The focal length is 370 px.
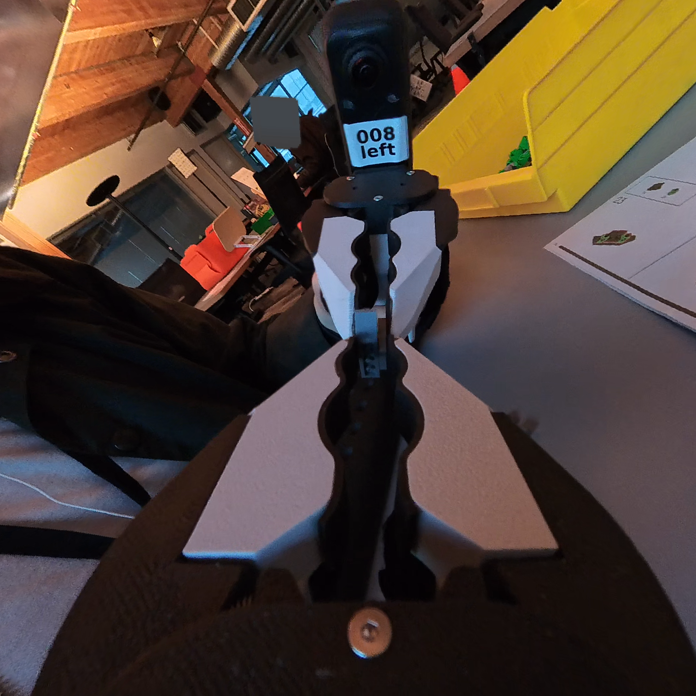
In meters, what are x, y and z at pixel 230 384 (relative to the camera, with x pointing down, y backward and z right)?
(0.036, -0.357, -0.109)

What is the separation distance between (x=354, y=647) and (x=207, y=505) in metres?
0.039

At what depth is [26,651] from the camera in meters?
0.205

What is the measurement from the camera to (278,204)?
7.970ft

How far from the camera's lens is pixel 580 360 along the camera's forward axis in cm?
20.1

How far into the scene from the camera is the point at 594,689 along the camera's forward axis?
40 millimetres

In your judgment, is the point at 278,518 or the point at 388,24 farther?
the point at 388,24

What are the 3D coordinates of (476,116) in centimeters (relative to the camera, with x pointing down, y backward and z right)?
(-27.7, -45.7, 15.7)

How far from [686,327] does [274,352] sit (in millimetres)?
346

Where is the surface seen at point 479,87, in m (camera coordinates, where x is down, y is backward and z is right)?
(-0.306, -0.452, 0.158)

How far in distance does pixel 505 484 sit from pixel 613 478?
0.115 m

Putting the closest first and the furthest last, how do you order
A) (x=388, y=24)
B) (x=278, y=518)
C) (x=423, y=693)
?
(x=423, y=693) < (x=278, y=518) < (x=388, y=24)

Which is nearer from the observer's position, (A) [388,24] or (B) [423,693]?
(B) [423,693]

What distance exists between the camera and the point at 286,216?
98.03 inches

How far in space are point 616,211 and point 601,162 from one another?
0.211 feet

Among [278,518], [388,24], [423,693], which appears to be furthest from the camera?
[388,24]

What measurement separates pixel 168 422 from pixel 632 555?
1.037ft

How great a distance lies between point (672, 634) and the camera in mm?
47

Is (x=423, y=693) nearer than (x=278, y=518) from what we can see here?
Yes

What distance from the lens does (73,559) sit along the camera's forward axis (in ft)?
0.786

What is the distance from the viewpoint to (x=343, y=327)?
16.4cm

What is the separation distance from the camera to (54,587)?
22.6cm

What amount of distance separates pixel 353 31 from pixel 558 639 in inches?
9.78
